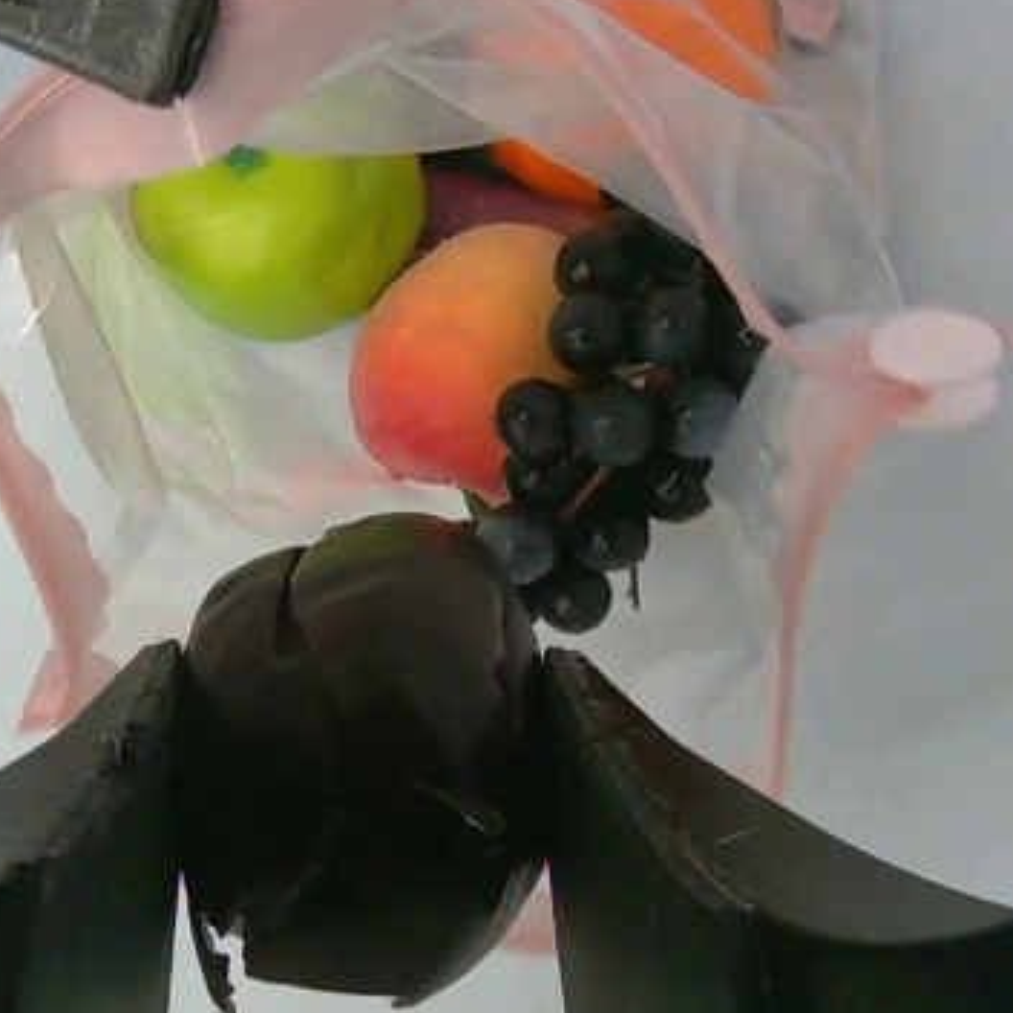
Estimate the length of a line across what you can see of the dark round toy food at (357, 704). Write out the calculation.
Real size ≈ 5.7 cm
Edge pixels: (354, 522), (362, 994)
Size in the image = √((362 − 354)² + (994 − 522)²) = 472 px
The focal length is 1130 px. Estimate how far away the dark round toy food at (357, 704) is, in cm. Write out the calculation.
Distance from the camera = focal length × real size ÷ size in the image = 1130 × 5.7 ÷ 472 = 13.6 cm
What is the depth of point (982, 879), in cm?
31.1
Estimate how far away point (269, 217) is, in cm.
27.6
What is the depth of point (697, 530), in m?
0.34
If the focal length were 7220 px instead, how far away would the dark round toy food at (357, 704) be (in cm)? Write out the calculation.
Distance from the camera = focal length × real size ÷ size in the image = 7220 × 5.7 ÷ 472 = 87.2 cm
